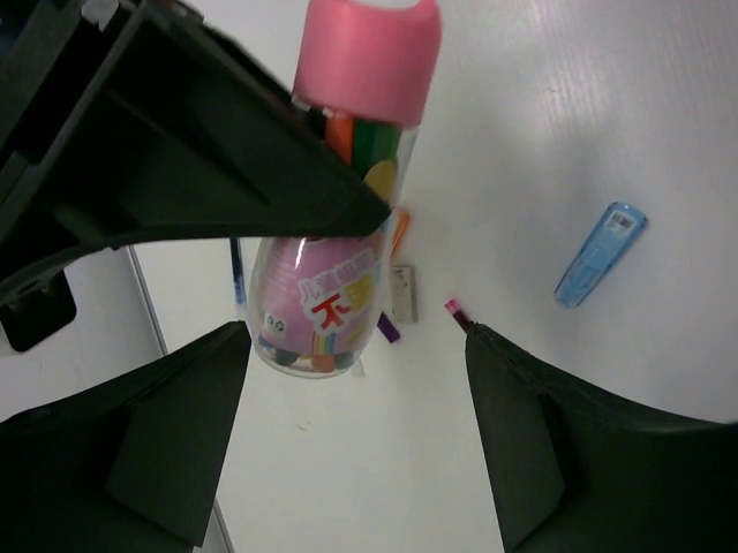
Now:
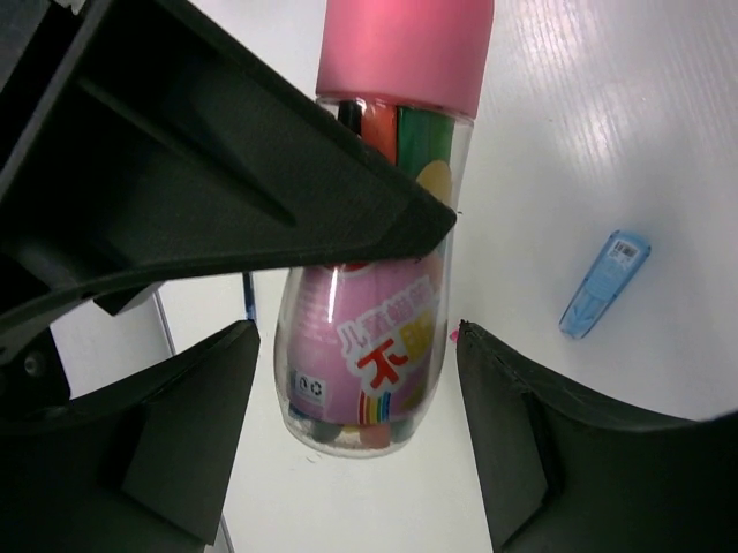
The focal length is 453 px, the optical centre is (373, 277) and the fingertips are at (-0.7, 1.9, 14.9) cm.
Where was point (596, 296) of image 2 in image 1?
[591, 266]
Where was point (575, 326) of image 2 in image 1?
[570, 295]
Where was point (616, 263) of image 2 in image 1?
[612, 234]
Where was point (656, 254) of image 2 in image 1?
[655, 224]
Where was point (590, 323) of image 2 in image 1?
[585, 291]
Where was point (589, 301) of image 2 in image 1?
[584, 270]
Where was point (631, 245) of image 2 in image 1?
[628, 217]
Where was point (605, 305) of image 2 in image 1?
[601, 274]
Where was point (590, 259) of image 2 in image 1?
[586, 231]
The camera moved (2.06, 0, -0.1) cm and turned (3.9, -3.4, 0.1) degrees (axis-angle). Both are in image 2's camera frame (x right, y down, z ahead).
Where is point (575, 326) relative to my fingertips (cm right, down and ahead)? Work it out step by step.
Same point in image 1: (570, 295)
Lens distortion: small
With the camera's turn undone = (570, 295) rotated by (-3.9, 3.4, -0.1) degrees = (604, 327)
Disparity in x = 604 - 575 = 29 px
Pixels from centre = 604 - 373 = 231 px
Depth = (focal length · move right - pixels from centre · move ahead) / disparity = (453 · 2.06 - 231 · (-0.1)) / 29 = (933.18 - (-23.1)) / 29 = 956.28 / 29 = 33.0 cm
Right of the camera ≈ 14.9 cm
Down from the camera ≈ 3.6 cm
From the fingertips = (right, down, depth) - fingertips = (14.9, 3.6, 33.0) - (-0.7, 1.9, 14.9) = (15.6, 1.7, 18.1) cm
Between the fingers? no
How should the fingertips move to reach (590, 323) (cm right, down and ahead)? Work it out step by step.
Same point in image 1: (585, 291)
Lens distortion: small
With the camera's turn undone = (585, 291) rotated by (-3.9, 3.4, -0.1) degrees = (620, 322)
Disparity in x = 620 - 590 = 30 px
Pixels from centre = 620 - 373 = 247 px
Depth = (focal length · move right - pixels from centre · move ahead) / disparity = (453 · 2.06 - 247 · (-0.1)) / 30 = (933.18 - (-24.7)) / 30 = 957.88 / 30 = 31.9 cm
Right of the camera = (x - centre x) · depth / focal length = (590 - 373) · 31.9 / 453 = 15.3 cm
Down from the camera = (y - centre y) · depth / focal length = (323 - 277) · 31.9 / 453 = 3.2 cm
From the fingertips = (right, down, depth) - fingertips = (15.3, 3.2, 31.9) - (-0.7, 1.9, 14.9) = (16.0, 1.3, 17.0) cm
Between the fingers? no
